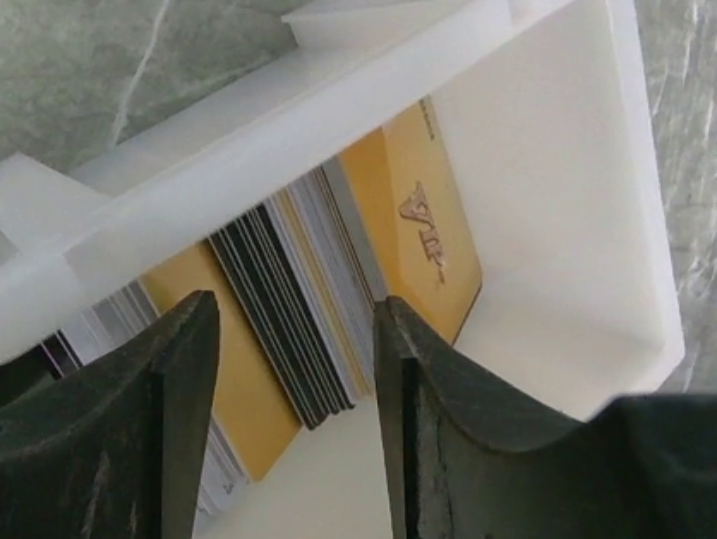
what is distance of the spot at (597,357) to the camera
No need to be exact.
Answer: 19 centimeters
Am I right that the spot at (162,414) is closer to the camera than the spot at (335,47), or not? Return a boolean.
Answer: True
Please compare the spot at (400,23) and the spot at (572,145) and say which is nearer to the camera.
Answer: The spot at (400,23)
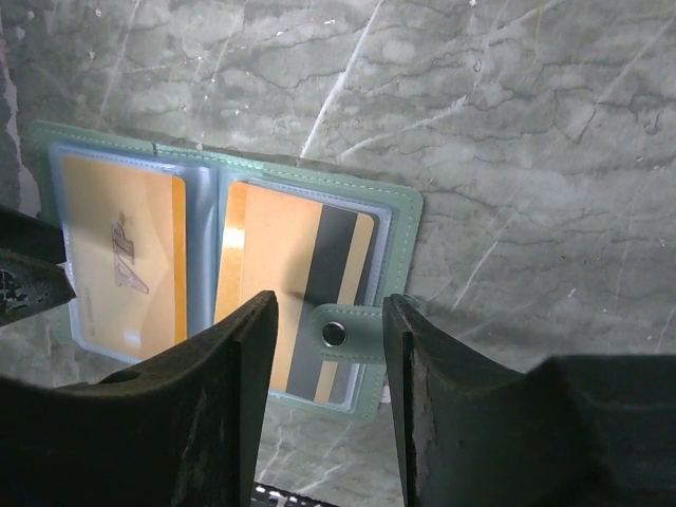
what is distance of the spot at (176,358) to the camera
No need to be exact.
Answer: 9 centimeters
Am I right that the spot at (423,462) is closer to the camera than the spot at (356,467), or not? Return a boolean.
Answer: True
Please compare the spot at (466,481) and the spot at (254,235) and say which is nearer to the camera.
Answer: The spot at (466,481)
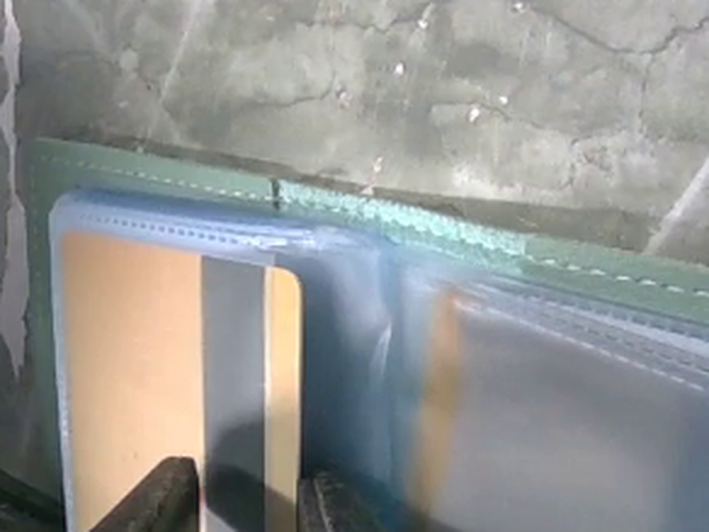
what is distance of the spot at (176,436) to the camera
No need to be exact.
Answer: 15 centimeters
